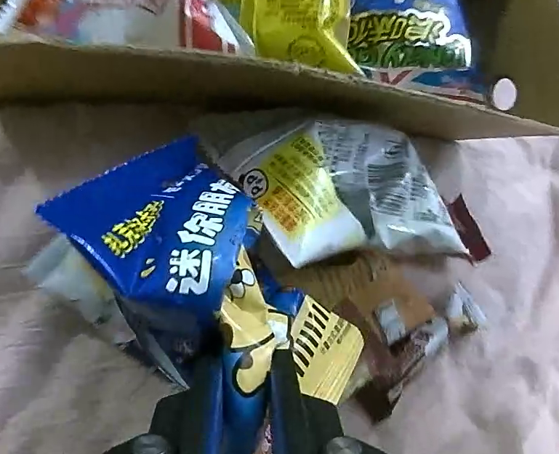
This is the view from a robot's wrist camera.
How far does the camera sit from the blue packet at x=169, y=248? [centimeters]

11.7 cm.

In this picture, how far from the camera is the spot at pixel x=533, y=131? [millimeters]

198 mm.

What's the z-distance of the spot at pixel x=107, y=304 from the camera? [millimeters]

157 mm.

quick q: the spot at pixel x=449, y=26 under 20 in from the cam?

Yes.

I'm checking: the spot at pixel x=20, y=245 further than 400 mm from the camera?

No.

